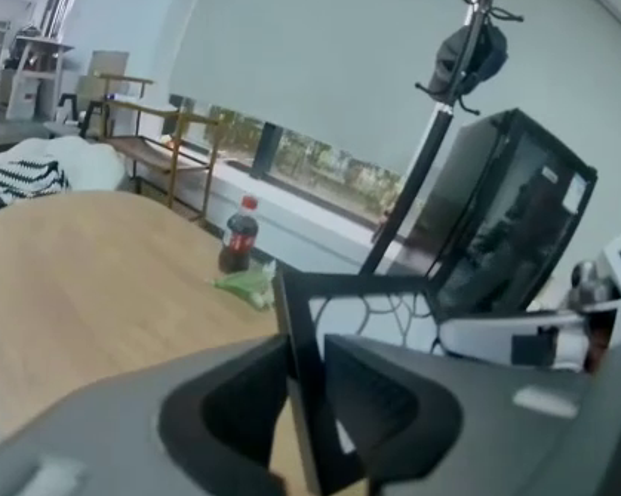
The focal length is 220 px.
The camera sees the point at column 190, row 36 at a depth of 984 mm.
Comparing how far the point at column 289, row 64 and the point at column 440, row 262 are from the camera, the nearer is the point at column 440, row 262.
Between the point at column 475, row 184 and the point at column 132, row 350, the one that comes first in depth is the point at column 132, row 350.
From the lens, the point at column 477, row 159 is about 574 mm away.
